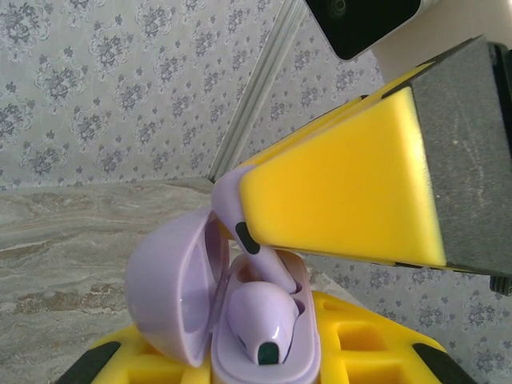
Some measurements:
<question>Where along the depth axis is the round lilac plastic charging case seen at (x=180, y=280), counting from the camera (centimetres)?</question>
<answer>5.5</answer>
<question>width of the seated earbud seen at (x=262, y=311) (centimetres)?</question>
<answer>1.3</answer>
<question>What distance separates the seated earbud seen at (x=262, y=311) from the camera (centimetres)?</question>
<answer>5.8</answer>
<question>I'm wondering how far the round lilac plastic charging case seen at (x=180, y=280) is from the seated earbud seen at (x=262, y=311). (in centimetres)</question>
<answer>1.6</answer>
